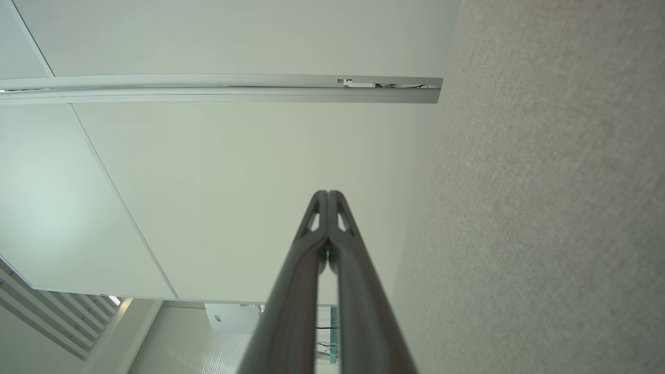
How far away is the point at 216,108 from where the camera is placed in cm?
67.0

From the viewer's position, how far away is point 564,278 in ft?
0.46

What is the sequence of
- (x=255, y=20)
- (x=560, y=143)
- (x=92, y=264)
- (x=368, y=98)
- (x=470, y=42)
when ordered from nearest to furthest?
(x=560, y=143) < (x=470, y=42) < (x=255, y=20) < (x=368, y=98) < (x=92, y=264)

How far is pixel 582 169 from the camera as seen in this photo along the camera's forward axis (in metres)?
0.13

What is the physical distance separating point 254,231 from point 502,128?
87.0cm

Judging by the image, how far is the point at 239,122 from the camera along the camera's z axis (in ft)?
2.27

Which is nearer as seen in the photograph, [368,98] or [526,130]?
[526,130]

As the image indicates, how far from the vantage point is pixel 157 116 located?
0.68 metres

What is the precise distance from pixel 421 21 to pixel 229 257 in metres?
1.01

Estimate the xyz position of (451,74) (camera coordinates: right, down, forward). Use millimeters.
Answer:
(150, -136, 313)

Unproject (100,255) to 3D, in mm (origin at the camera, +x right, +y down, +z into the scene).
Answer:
(-969, 306, 1027)

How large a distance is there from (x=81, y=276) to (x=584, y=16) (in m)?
1.70

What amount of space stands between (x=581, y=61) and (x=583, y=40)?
0.01 m

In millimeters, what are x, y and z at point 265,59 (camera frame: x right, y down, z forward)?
(-155, -294, 598)

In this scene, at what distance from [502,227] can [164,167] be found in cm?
87.5

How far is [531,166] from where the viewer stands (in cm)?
16.7

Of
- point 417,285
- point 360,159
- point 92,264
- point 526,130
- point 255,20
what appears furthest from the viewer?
point 92,264

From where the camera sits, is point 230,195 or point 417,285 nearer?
point 417,285

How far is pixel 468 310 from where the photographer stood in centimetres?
24.1

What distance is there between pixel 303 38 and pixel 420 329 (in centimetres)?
61.6

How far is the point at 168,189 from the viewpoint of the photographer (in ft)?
2.70

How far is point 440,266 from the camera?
311 mm

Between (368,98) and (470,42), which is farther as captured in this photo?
(368,98)
